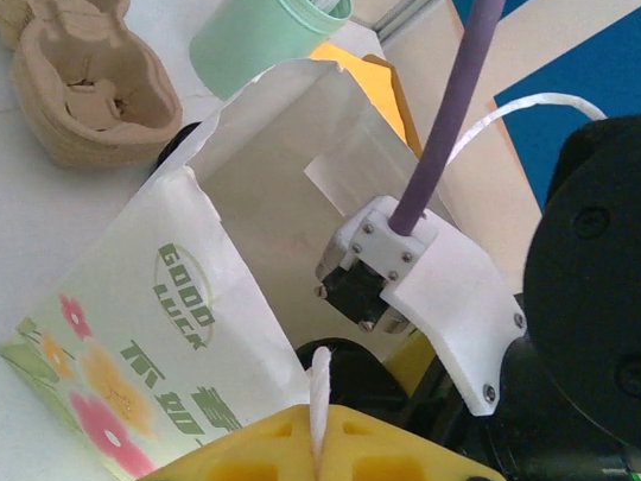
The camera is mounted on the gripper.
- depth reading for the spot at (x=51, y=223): 13.9 in
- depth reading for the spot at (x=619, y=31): 27.3 in
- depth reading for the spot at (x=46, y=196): 14.2 in
